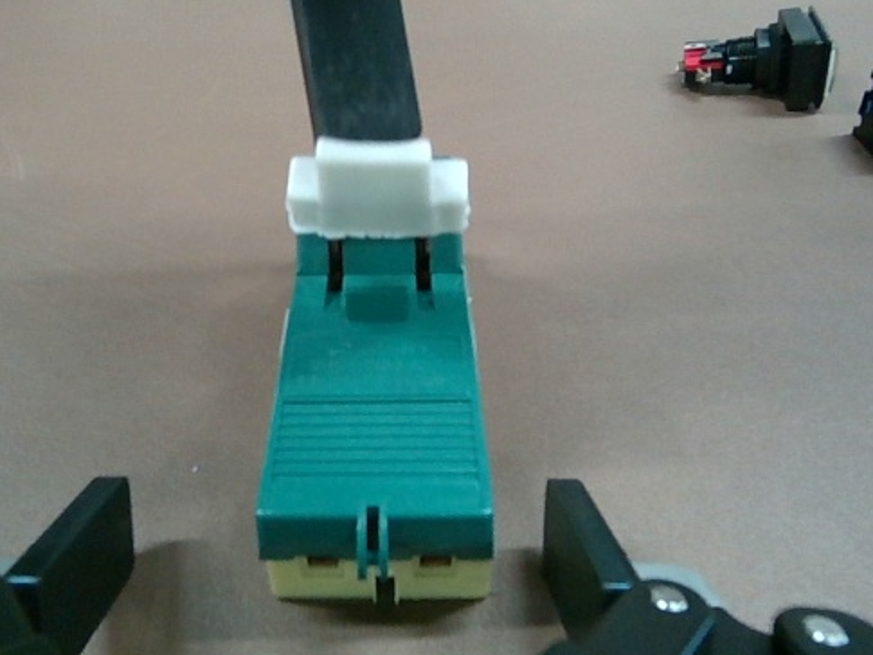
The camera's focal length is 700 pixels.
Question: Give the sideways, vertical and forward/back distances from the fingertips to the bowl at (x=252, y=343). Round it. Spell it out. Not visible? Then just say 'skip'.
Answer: skip

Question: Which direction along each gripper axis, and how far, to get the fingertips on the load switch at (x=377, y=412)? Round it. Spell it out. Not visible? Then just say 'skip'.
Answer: right one centimetre, up three centimetres, back two centimetres

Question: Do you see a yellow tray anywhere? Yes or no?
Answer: no

